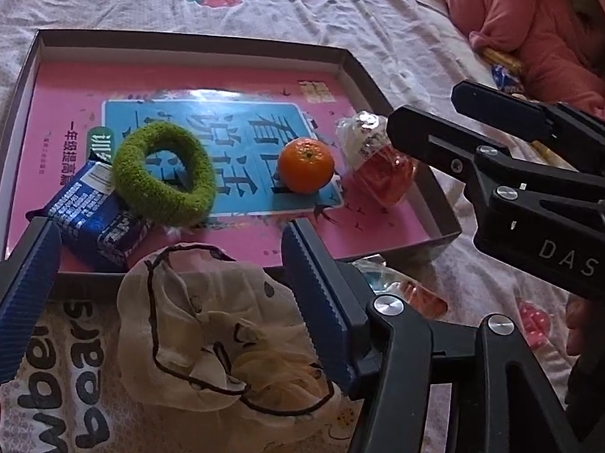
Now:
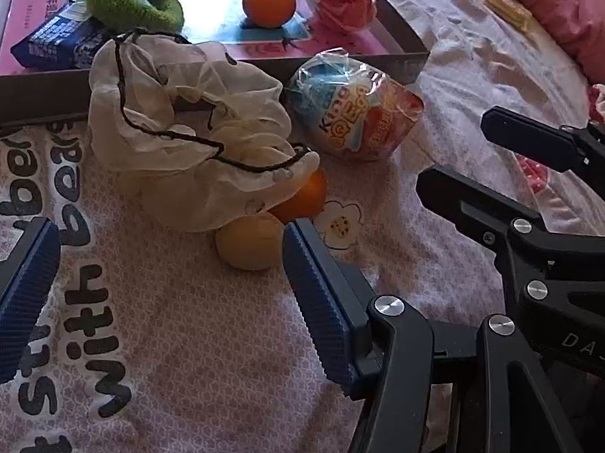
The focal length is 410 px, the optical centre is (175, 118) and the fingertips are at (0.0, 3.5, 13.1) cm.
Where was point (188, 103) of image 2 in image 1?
[220, 325]
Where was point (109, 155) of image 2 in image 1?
[137, 391]
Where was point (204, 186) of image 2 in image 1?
[228, 423]
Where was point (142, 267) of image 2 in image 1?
out of view
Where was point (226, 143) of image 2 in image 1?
[253, 382]
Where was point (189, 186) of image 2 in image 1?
[214, 423]
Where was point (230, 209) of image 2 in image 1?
[251, 445]
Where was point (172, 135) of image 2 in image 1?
[203, 385]
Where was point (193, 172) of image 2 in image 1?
[219, 413]
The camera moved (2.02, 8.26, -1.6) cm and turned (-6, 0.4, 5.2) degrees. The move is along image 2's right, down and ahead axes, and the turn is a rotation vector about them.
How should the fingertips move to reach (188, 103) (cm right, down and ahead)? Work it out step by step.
Match in image 1: (220, 325)
Lens distortion: too large to triangulate
Estimated depth ≈ 19.2 cm
Right of the camera = (x - centre x) · depth / focal length = (188 - 175) · 19.2 / 410 = 0.6 cm
Down from the camera = (y - centre y) · depth / focal length = (103 - 118) · 19.2 / 410 = -0.7 cm
Offset = (right, down, depth) - fingertips = (0.6, -0.7, 19.2) - (0.0, 3.5, 13.1) = (0.6, -4.2, 6.1) cm
Is that point where the fingertips would close? no
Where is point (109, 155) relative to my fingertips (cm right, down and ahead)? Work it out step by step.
Match in image 1: (137, 391)
Lens distortion: too large to triangulate
Estimated depth ≈ 16.6 cm
Right of the camera = (x - centre x) · depth / focal length = (109 - 175) · 16.6 / 410 = -2.7 cm
Down from the camera = (y - centre y) · depth / focal length = (155 - 118) · 16.6 / 410 = 1.5 cm
Offset = (right, down, depth) - fingertips = (-2.7, 1.5, 16.6) - (0.0, 3.5, 13.1) = (-2.7, -2.0, 3.5) cm
Is that point where the fingertips would close? no
